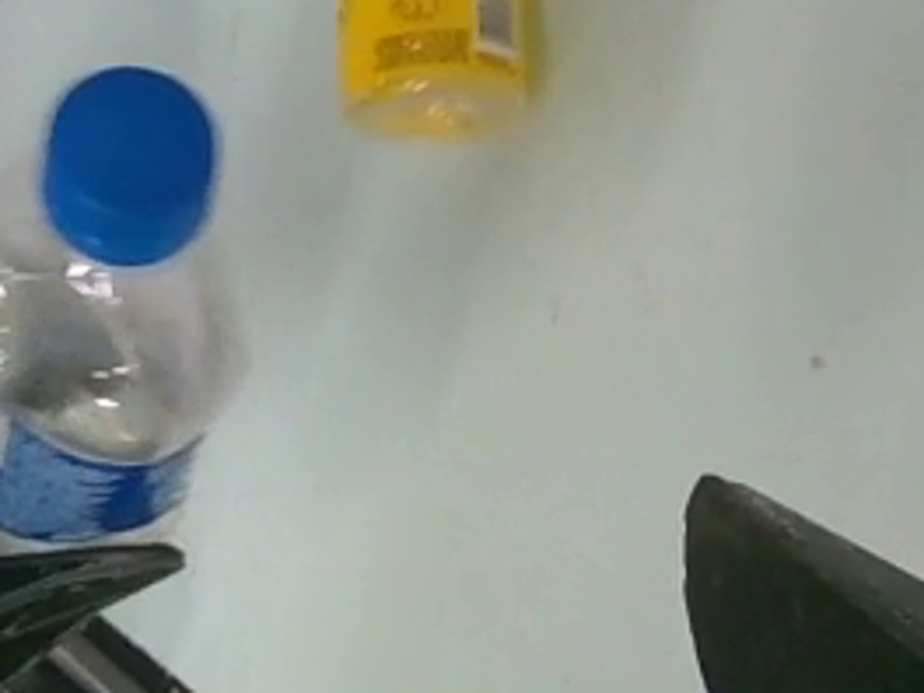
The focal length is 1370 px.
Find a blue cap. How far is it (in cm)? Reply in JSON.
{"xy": [127, 176], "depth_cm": 22.5}
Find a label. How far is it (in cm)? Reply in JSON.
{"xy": [36, 491], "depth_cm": 32.2}
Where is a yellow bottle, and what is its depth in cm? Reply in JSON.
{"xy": [432, 19], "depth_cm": 47.4}
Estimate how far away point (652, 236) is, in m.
0.473
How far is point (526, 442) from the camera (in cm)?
51.2
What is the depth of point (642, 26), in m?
0.478
